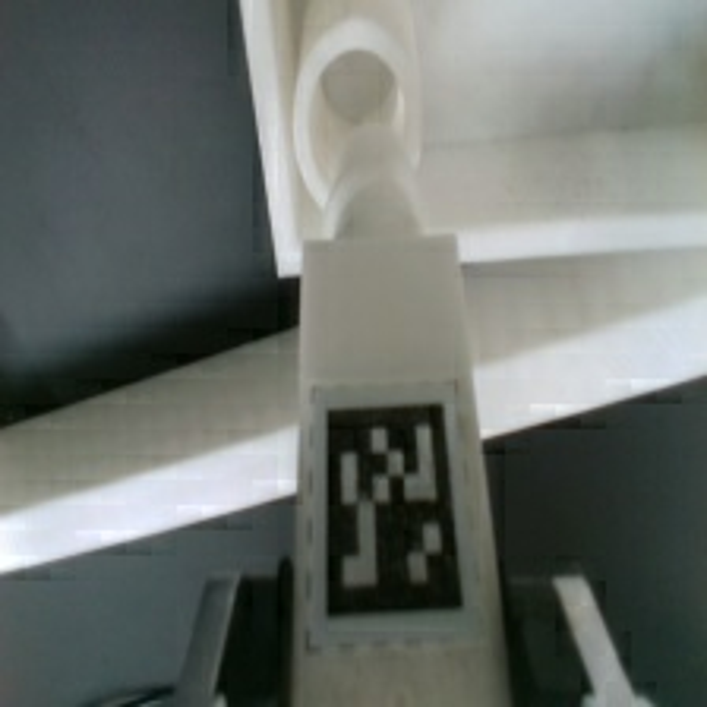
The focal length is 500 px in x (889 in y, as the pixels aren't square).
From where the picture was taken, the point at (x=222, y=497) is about 7.5 in away.
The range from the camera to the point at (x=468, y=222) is 5.6 in.
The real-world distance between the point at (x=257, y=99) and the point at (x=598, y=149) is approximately 4.1 in.
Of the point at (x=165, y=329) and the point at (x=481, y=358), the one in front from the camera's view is the point at (x=481, y=358).
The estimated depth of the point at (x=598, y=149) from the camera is 6.1 in.
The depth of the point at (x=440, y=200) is 5.8 in.
